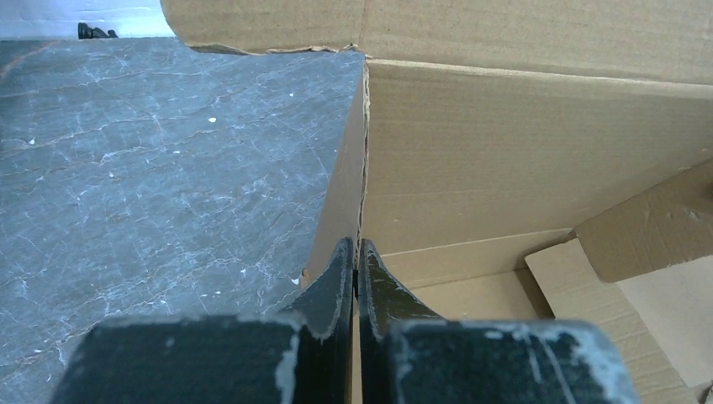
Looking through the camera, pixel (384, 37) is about 10.6cm away.
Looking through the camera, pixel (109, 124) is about 36.0cm away.
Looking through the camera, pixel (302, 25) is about 9.5cm away.
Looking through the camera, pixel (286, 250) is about 32.7cm away.
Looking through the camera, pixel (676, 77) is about 16.3cm away.
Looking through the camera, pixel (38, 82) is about 36.8cm away.
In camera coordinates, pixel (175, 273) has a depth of 29.5cm.
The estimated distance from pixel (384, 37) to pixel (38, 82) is 43.4cm.
